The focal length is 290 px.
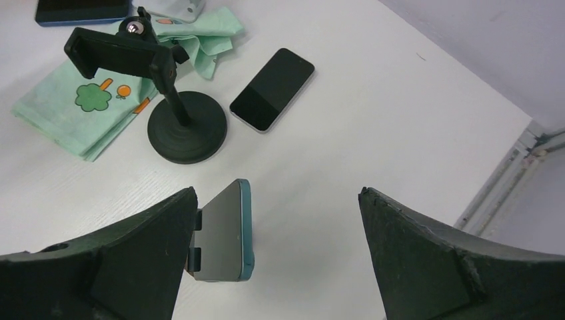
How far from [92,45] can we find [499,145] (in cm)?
55.4

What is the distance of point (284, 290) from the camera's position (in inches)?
14.36

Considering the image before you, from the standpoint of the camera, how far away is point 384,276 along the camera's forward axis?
0.116 meters

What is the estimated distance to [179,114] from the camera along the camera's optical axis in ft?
1.223

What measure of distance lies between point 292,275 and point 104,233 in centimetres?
31.8

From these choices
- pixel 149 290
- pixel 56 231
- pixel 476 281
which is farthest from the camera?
pixel 56 231

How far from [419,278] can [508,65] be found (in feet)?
1.757

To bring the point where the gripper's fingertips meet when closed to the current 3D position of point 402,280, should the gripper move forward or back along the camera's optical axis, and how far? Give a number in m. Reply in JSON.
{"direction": "back", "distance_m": 0.050}

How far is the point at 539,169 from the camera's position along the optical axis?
1.536ft

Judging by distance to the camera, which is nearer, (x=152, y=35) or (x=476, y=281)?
(x=476, y=281)

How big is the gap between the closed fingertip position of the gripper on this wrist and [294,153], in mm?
278

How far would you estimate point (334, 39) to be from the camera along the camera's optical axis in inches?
19.69

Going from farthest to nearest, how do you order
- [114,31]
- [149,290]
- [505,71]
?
[505,71] > [114,31] > [149,290]

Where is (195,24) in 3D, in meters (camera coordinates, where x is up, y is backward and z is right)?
(0.224, -0.469, -0.140)

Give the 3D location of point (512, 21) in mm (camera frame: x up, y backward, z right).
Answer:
(206, -421, 341)

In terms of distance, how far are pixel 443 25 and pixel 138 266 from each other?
1.926 feet

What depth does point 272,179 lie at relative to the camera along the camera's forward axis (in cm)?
41.0

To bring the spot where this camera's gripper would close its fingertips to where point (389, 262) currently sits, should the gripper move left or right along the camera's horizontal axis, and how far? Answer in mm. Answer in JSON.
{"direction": "right", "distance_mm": 44}

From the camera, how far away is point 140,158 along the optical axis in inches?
15.96

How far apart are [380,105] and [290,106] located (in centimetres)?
14.5

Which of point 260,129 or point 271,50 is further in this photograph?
point 271,50

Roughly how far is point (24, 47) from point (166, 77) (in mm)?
400

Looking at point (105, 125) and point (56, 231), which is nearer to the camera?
point (56, 231)

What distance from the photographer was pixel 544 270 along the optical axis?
0.047 metres

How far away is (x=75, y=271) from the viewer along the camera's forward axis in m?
0.061

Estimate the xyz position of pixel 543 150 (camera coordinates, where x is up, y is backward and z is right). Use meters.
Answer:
(0.018, -0.485, 0.446)

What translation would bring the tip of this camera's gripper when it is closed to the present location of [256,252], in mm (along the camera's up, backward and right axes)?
(-103, -228, -30)
